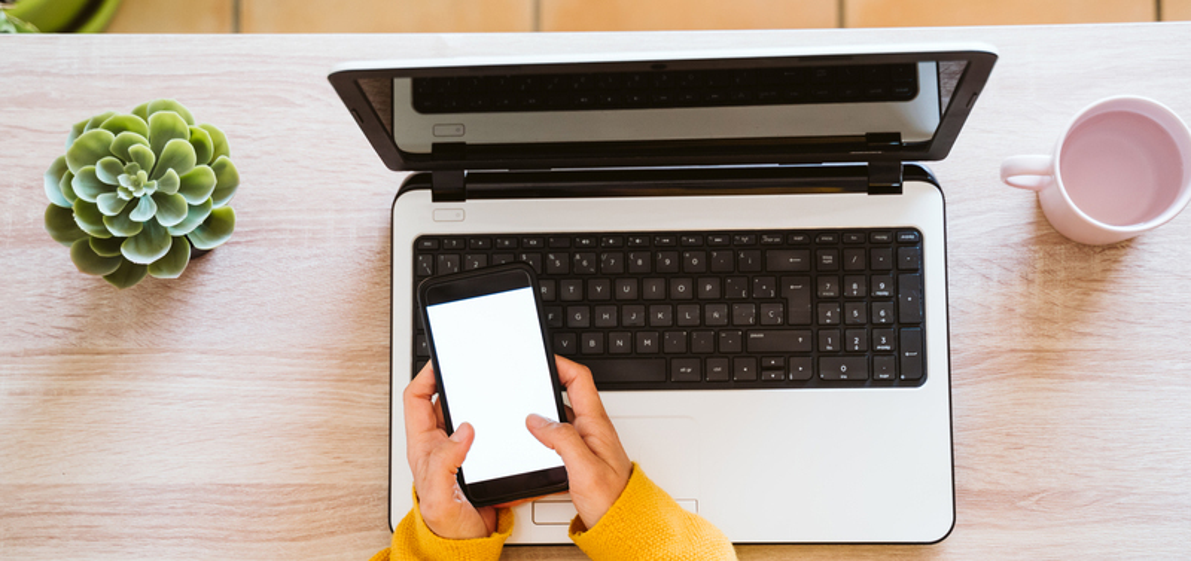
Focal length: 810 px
[request] How about the smartphone, does it exceed 6 cm across? Return a boolean.
[reply] true
[request] What's the silver laptop near (706, 264)'s width?
[reply] about 35.2 cm
[request] Figure out the length of the laptop lid.
[reply] about 37.8 cm
